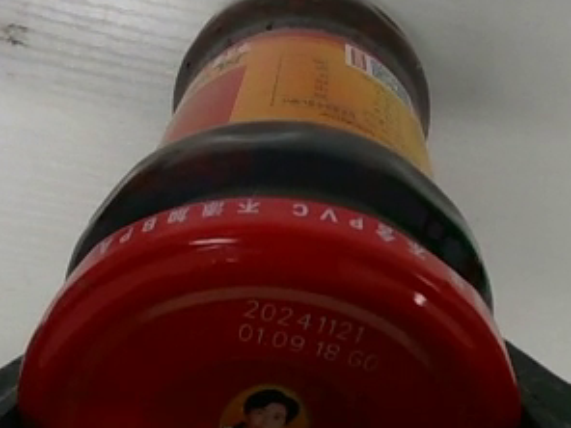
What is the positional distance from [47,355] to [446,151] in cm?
15.0

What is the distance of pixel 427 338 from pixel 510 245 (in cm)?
15.3

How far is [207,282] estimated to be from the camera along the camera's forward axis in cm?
8.7

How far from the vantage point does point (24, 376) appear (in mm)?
98

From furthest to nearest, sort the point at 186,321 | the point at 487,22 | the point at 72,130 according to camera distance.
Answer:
the point at 72,130 → the point at 487,22 → the point at 186,321

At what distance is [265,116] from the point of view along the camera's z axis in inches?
4.76

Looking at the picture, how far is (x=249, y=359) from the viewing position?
0.092m

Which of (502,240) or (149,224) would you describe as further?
(502,240)

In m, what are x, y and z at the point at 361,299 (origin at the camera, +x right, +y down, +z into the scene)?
(0.009, 0.010, 0.087)

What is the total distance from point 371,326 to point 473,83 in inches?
5.34

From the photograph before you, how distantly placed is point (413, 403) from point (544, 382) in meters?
0.024

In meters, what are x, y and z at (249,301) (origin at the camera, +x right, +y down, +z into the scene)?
(-0.004, 0.010, 0.088)

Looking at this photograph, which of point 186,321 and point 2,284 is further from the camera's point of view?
point 2,284

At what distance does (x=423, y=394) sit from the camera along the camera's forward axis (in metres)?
0.093

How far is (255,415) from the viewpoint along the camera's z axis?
0.097 metres

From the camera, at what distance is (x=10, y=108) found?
8.62 inches

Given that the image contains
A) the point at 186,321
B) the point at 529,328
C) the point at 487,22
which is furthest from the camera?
the point at 529,328

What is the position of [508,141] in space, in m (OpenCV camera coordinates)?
(0.064, -0.021, 0.216)

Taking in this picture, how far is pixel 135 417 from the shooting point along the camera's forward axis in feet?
0.319

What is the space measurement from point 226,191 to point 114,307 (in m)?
0.021

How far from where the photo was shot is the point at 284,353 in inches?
3.61

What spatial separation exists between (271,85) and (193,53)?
0.061 m

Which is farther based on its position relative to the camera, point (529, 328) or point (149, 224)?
point (529, 328)
